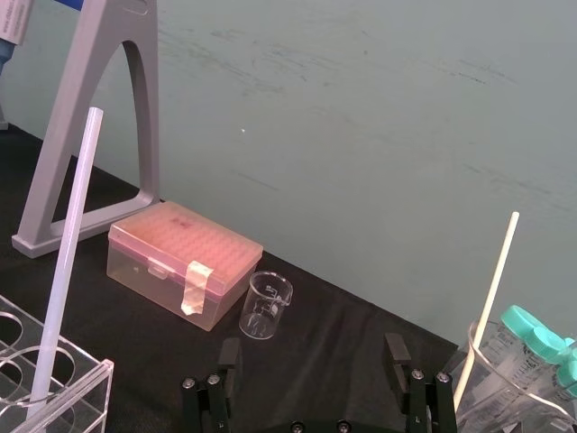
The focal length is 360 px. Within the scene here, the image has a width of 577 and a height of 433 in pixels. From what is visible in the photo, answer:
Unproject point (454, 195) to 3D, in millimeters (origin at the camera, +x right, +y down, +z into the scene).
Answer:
(282, -47, 613)

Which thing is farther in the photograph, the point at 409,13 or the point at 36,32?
the point at 36,32

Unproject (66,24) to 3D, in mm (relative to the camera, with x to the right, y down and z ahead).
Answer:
(-473, -413, 736)

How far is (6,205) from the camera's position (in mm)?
364

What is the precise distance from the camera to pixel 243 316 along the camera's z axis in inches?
12.39

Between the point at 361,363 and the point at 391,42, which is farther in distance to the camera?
the point at 391,42

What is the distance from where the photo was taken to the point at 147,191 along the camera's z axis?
0.430 meters

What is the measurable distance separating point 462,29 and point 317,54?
0.749 feet

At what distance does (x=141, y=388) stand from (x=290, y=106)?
0.537 metres

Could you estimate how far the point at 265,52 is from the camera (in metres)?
0.638

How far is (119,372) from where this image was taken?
246mm

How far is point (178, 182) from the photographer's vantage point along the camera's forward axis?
788mm

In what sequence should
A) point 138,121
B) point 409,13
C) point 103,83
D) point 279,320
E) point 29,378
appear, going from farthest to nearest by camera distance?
point 103,83 → point 409,13 → point 138,121 → point 279,320 → point 29,378

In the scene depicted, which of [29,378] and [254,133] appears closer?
[29,378]

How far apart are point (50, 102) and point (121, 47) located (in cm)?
24.8

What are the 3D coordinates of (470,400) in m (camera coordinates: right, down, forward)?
(0.133, 0.133, 0.262)

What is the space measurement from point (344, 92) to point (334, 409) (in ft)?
1.666

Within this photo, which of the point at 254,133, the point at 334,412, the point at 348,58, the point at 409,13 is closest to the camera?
the point at 334,412

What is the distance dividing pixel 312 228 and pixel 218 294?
45.1 cm

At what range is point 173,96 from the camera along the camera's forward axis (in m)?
0.724

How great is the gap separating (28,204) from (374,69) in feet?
1.716

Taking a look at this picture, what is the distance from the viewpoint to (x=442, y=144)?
1.949 feet

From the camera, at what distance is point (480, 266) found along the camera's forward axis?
2.089ft
